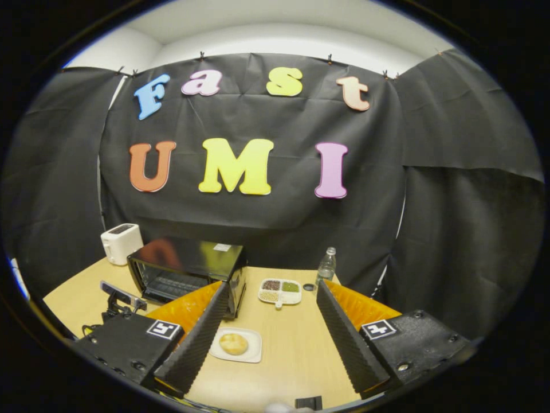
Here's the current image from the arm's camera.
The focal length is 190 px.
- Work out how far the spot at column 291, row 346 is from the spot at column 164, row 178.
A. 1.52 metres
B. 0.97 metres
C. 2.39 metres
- B. 0.97 metres
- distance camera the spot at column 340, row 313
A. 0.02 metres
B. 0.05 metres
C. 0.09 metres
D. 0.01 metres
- C. 0.09 metres
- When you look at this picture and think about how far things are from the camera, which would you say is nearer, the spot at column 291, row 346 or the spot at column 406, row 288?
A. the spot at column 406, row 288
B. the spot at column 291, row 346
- B. the spot at column 291, row 346
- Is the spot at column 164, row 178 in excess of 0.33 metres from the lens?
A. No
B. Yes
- B. Yes
